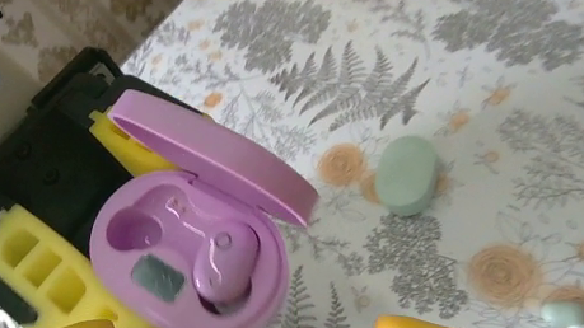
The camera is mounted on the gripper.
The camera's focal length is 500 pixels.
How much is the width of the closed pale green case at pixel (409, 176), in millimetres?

42 mm.

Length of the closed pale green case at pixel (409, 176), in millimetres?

60 mm.

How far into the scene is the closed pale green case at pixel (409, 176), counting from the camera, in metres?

0.357 m.

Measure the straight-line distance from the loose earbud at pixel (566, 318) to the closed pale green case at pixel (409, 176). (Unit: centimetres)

12.7 cm.

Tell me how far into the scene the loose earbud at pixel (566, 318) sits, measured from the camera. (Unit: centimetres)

27.9 cm.

